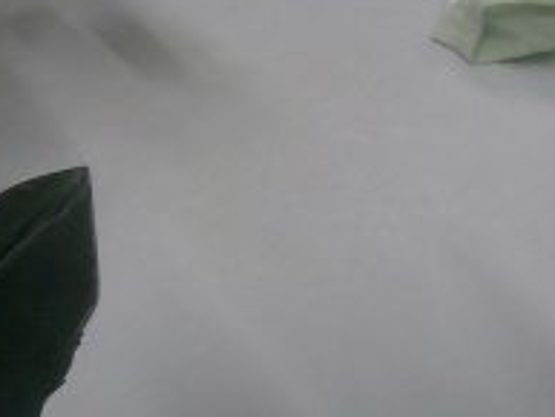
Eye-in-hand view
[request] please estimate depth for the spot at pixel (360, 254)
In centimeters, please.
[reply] 19.5
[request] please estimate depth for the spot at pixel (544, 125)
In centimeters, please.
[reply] 23.2
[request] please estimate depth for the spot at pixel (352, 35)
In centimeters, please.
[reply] 28.1
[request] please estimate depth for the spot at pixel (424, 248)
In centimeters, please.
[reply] 19.5
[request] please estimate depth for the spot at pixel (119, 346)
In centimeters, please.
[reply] 17.8
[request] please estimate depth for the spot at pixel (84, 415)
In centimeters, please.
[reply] 16.5
